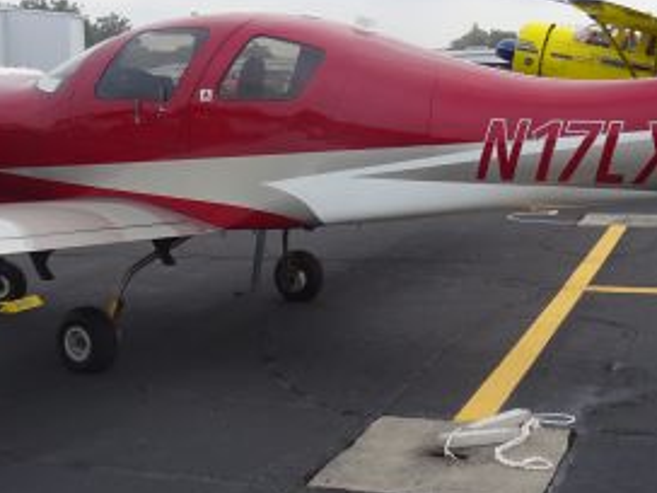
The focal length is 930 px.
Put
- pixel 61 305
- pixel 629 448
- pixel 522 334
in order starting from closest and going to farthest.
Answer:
pixel 629 448
pixel 522 334
pixel 61 305

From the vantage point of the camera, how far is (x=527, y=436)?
17.1ft

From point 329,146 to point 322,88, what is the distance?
1.41 ft

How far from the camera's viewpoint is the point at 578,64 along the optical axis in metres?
21.7

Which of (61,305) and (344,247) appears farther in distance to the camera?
(344,247)

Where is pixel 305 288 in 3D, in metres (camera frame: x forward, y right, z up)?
(8.56, -0.20, -0.37)

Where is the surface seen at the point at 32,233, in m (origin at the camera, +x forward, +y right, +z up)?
(6.45, -1.97, 0.10)

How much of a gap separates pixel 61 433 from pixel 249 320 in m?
2.53

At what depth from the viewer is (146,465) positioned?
5.21 meters

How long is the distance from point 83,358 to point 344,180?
7.26 feet

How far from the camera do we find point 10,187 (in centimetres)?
806

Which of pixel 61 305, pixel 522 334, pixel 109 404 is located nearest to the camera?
pixel 109 404

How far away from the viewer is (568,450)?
509 cm

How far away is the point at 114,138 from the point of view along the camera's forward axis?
291 inches

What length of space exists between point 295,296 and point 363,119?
8.01 feet

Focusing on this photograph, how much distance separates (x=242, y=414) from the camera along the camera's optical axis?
5873 millimetres

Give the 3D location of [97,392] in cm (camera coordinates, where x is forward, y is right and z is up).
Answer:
(644, -151, -95)

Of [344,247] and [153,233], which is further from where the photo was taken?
[344,247]

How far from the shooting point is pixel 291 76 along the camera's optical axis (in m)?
6.83

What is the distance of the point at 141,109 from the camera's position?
7.26m

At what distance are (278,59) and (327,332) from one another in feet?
7.33

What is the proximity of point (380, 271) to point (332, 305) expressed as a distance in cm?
148

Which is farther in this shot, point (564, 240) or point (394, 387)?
point (564, 240)
